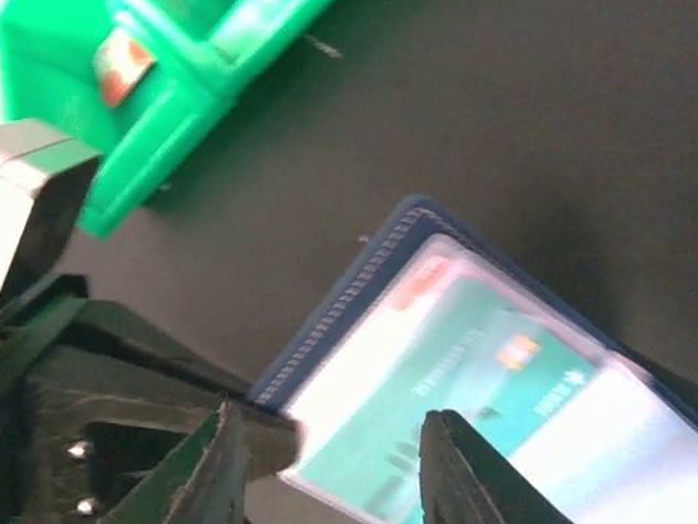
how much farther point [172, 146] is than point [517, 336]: 12 centimetres
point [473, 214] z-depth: 22 centimetres
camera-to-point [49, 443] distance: 15 centimetres
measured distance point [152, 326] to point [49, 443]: 5 centimetres
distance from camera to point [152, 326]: 19 centimetres
